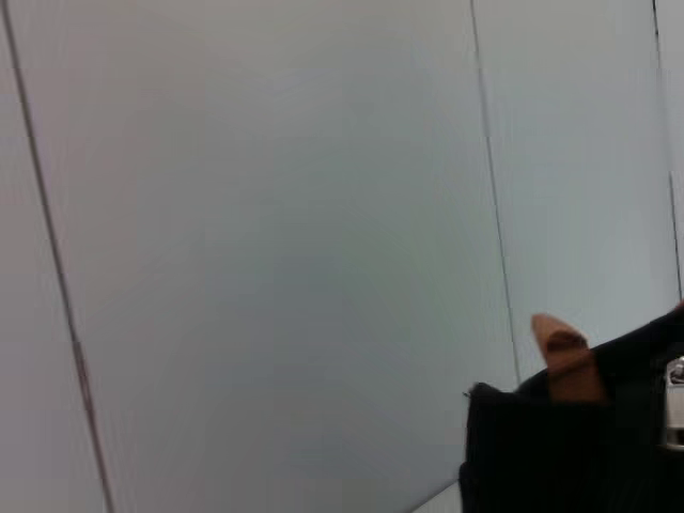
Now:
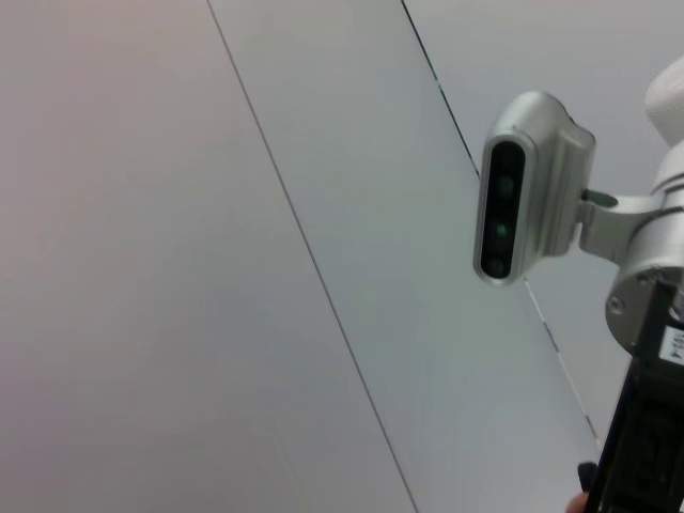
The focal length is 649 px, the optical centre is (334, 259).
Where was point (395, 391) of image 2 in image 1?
[516, 188]
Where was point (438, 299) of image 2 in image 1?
[578, 115]
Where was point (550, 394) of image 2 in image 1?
[651, 239]
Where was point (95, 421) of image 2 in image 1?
[271, 124]
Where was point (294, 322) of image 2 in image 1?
[445, 93]
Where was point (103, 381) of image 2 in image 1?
[282, 91]
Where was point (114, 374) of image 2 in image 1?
[292, 88]
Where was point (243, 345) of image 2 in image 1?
[398, 100]
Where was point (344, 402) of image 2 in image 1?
[471, 181]
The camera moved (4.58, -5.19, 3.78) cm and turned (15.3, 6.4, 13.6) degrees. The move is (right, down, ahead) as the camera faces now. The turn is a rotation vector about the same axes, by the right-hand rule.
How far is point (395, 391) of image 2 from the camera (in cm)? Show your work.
In image 1: (516, 188)
Lens distortion: small
Corrected for the turn = (516, 188) rotated by (-15.3, -6.4, -13.6) degrees = (439, 329)
Parallax in y = 329 - 391 = -62 px
Pixels from centre = 329 - 259 = 70 px
Depth = (focal length * move down - pixels from centre * move ahead) / parallax = (649 * (-5.19) - 70 * 3.78) / (-62) = (-3368.31 - 264.6) / (-62) = -3632.91 / (-62) = 58.6 cm
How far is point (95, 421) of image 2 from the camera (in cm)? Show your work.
In image 1: (271, 124)
Lens distortion: small
Corrected for the turn = (271, 124) rotated by (-15.3, -6.4, -13.6) degrees = (189, 324)
Parallax in y = 324 - 421 = -97 px
Pixels from centre = 324 - 259 = 65 px
Depth = (focal length * move down - pixels from centre * move ahead) / parallax = (649 * (-5.19) - 65 * 3.78) / (-97) = (-3368.31 - 245.7) / (-97) = -3614.01 / (-97) = 37.3 cm
